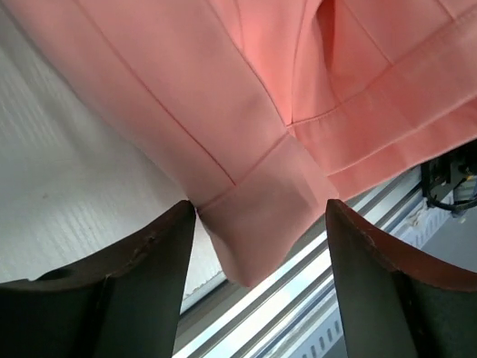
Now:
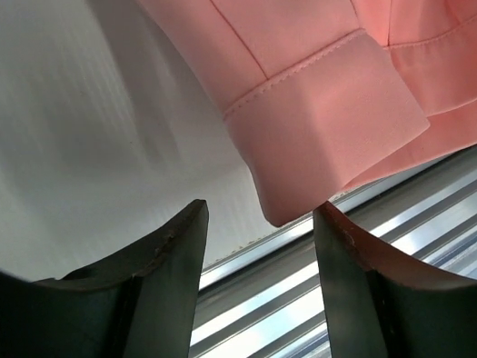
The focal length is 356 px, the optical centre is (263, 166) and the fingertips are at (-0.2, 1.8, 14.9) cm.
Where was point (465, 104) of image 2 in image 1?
[352, 164]
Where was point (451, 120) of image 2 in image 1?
[343, 176]
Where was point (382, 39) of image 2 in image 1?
[288, 120]
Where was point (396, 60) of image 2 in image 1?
[299, 134]
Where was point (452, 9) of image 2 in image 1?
[335, 91]
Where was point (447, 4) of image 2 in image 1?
[331, 87]
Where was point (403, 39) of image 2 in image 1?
[303, 117]
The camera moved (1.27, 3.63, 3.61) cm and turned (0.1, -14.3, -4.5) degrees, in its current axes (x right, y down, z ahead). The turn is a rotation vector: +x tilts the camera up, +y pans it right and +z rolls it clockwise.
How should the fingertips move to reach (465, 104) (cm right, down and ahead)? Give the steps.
In image 1: (352, 164)
Lens distortion: small
Without the rotation = (352, 164) rotated by (-0.1, 14.3, 4.5) degrees = (455, 176)
Disparity in y = 176 - 104 = 72 px
Pixels from centre = 176 - 166 = 10 px
Depth = (focal length · move down - pixels from centre · move ahead) / disparity = (356 · 3.63 - 10 · 3.61) / 72 = (1292.28 - 36.1) / 72 = 1256.18 / 72 = 17.4 cm
Right of the camera = (x - centre x) · depth / focal length = (465 - 263) · 17.4 / 356 = 9.9 cm
Down from the camera = (y - centre y) · depth / focal length = (104 - 166) · 17.4 / 356 = -3.0 cm
Offset = (right, down, depth) - fingertips = (9.9, -3.0, 17.4) - (-0.2, 1.8, 14.9) = (10.1, -4.8, 2.5) cm
Between the fingers? no
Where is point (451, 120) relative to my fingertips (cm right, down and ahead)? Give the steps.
In image 1: (343, 176)
Lens distortion: small
Without the rotation = (343, 176) rotated by (-0.1, 14.3, 4.5) degrees = (443, 188)
Disparity in y = 188 - 120 = 68 px
Pixels from centre = 188 - 166 = 22 px
Depth = (focal length · move down - pixels from centre · move ahead) / disparity = (356 · 3.63 - 22 · 3.61) / 68 = (1292.28 - 79.42) / 68 = 1212.86 / 68 = 17.8 cm
Right of the camera = (x - centre x) · depth / focal length = (451 - 263) · 17.8 / 356 = 9.4 cm
Down from the camera = (y - centre y) · depth / focal length = (120 - 166) · 17.8 / 356 = -2.3 cm
Offset = (right, down, depth) - fingertips = (9.4, -2.3, 17.8) - (-0.2, 1.8, 14.9) = (9.6, -4.1, 2.9) cm
Between the fingers? no
